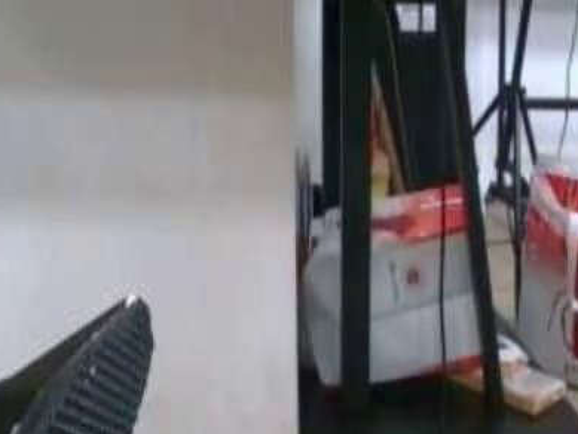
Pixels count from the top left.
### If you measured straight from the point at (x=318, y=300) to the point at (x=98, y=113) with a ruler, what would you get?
That's roughly 39.6 centimeters.

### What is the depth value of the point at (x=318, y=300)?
The depth is 107.8 centimeters.

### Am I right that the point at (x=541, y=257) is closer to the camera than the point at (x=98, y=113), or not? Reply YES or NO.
NO

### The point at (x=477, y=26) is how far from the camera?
Looks like 280.6 centimeters.

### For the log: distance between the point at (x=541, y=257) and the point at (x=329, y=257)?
~48.7 centimeters

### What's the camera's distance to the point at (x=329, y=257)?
I'd say 106.8 centimeters.

